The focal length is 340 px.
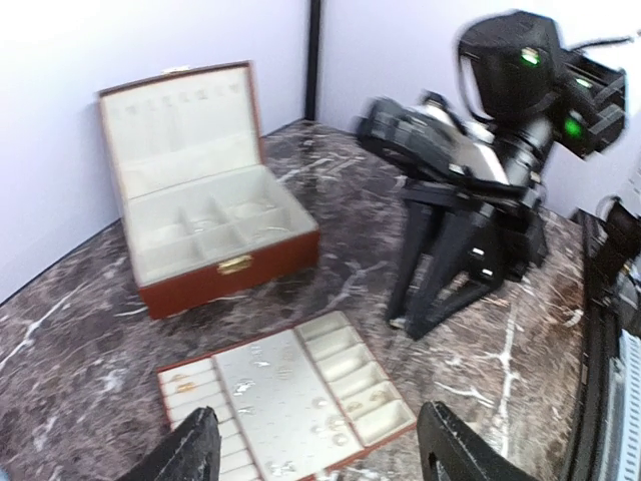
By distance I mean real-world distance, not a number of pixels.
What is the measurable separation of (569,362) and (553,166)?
47.3 centimetres

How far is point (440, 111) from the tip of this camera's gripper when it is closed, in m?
0.153

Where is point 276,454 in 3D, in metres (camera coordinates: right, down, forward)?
(-0.030, 0.180, 0.253)

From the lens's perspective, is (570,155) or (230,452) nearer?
(230,452)

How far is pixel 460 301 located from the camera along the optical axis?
0.200 m

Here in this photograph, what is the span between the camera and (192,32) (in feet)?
1.649

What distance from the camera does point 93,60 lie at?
0.383 m

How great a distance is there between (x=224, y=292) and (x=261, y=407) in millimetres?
162

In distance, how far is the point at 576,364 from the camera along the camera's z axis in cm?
33.6

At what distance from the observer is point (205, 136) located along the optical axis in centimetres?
48.5

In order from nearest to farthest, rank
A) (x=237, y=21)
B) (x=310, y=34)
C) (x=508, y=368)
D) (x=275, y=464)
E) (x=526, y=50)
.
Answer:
(x=526, y=50), (x=275, y=464), (x=508, y=368), (x=237, y=21), (x=310, y=34)

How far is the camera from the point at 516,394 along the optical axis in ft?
1.034

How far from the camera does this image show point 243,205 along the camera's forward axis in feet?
1.777

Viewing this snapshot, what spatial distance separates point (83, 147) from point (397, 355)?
1.719 ft

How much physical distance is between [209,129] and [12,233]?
346mm

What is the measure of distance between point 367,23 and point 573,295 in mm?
709

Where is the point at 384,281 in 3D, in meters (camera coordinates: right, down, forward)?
(0.094, 0.052, 0.443)

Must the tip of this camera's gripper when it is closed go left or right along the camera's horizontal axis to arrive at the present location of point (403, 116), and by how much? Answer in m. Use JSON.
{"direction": "right", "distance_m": 0.041}

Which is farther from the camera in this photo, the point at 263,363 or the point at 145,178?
the point at 145,178

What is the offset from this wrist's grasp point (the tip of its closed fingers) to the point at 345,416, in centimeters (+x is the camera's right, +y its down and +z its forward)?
(2.7, 10.4, 19.2)

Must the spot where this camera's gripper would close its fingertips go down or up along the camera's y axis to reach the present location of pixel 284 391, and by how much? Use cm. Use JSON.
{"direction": "down", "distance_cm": 8.6}

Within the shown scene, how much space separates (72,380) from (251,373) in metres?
0.215

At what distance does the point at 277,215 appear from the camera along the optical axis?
19.46 inches

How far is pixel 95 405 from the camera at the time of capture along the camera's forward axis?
0.286m

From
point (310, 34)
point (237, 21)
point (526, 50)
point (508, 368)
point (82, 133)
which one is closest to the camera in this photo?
point (526, 50)

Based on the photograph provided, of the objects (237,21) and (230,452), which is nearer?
(230,452)

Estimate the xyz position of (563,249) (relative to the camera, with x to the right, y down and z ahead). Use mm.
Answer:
(454, 13, 507)
